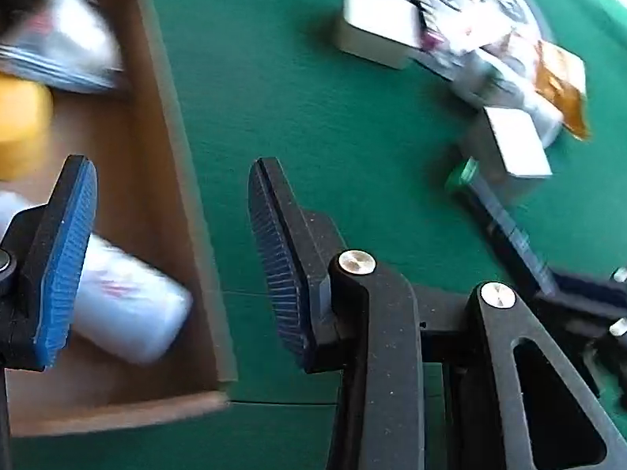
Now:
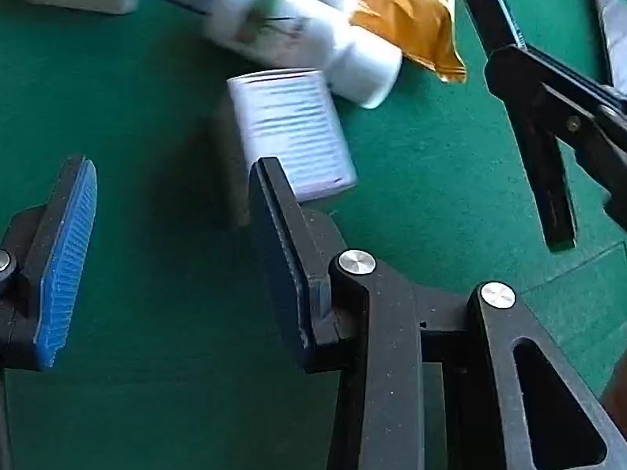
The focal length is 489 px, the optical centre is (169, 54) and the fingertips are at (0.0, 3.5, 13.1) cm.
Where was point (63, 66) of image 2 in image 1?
[367, 97]
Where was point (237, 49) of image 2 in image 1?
[472, 100]
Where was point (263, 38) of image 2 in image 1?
[490, 92]
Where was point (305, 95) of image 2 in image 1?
[522, 124]
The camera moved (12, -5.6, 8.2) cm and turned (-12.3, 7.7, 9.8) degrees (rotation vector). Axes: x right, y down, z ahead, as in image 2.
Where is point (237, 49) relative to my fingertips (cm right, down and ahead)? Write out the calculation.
Same point in image 1: (472, 100)
Lens distortion: too large to triangulate
Estimated depth ≈ 19.4 cm
Right of the camera = (x - centre x) × depth / focal length = (237 - 169) × 19.4 / 489 = 2.7 cm
Down from the camera = (y - centre y) × depth / focal length = (49 - 54) × 19.4 / 489 = -0.2 cm
From the fingertips = (right, down, depth) - fingertips = (2.7, -0.2, 19.4) - (0.0, 3.5, 13.1) = (2.7, -3.7, 6.3) cm
Between the fingers? no
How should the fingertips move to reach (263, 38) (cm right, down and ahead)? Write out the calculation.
Same point in image 1: (490, 92)
Lens distortion: too large to triangulate
Estimated depth ≈ 18.4 cm
Right of the camera = (x - centre x) × depth / focal length = (263 - 169) × 18.4 / 489 = 3.5 cm
Down from the camera = (y - centre y) × depth / focal length = (38 - 54) × 18.4 / 489 = -0.6 cm
From the fingertips = (right, down, depth) - fingertips = (3.5, -0.6, 18.4) - (0.0, 3.5, 13.1) = (3.5, -4.1, 5.3) cm
Between the fingers? no
